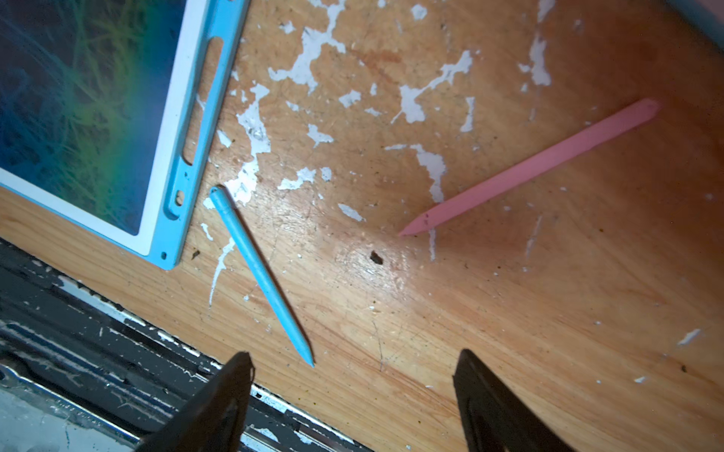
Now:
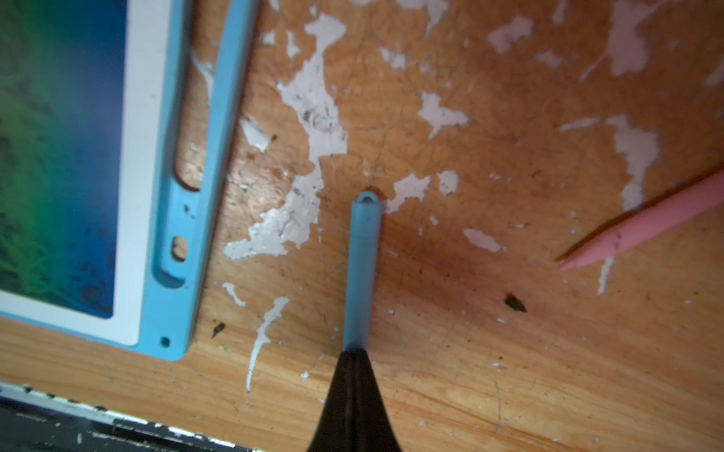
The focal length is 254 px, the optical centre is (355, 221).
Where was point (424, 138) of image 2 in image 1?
[310, 148]
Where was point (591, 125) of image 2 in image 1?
[402, 148]
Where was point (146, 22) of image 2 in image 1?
[178, 82]
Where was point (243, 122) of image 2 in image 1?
[218, 131]
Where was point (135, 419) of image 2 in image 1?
[138, 321]
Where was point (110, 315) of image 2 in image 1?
[136, 233]
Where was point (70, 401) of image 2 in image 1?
[102, 299]
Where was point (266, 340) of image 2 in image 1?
[223, 267]
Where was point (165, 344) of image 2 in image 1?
[164, 257]
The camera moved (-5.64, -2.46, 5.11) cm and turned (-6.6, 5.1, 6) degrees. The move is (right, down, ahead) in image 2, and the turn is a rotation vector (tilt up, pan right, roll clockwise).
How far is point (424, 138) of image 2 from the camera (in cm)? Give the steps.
In image 1: (310, 148)
Lens distortion: small
Corrected for the turn = (310, 148) rotated by (6.6, -5.1, -6) degrees = (274, 120)
Disparity in x = 274 - 424 = -150 px
Pixels from centre = 274 - 355 = -81 px
Depth = (focal length × move right - pixels from centre × move ahead) / disparity = (254 × (-5.64) - (-81) × 5.11) / (-150) = (-1432.56 - (-413.91)) / (-150) = -1018.65 / (-150) = 6.8 cm
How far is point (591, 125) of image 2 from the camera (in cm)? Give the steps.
In image 1: (402, 148)
Lens distortion: small
Corrected for the turn = (402, 148) rotated by (6.6, -5.1, -6) degrees = (371, 113)
Disparity in x = 371 - 591 = -220 px
Pixels from centre = 371 - 355 = 16 px
Depth = (focal length × move right - pixels from centre × move ahead) / disparity = (254 × (-5.64) - 16 × 5.11) / (-220) = (-1432.56 - 81.76) / (-220) = -1514.32 / (-220) = 6.9 cm
